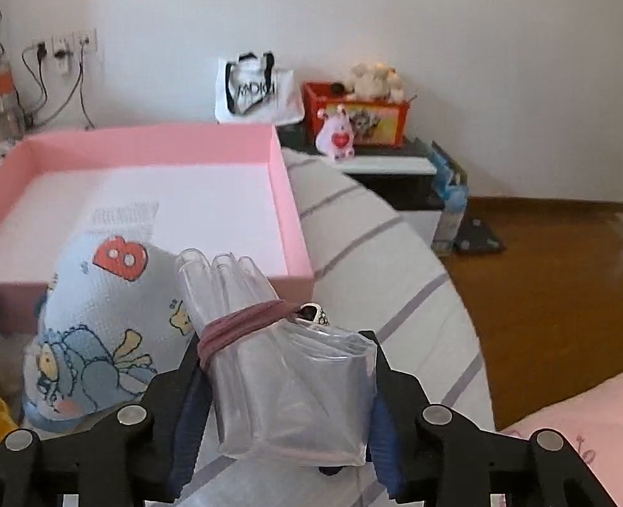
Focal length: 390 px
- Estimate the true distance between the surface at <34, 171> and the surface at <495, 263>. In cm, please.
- 151.6 cm
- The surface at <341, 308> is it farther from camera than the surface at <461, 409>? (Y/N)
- Y
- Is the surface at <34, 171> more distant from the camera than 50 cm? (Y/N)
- N
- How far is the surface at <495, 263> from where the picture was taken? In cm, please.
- 143.6 cm
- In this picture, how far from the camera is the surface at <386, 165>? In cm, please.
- 111.5 cm
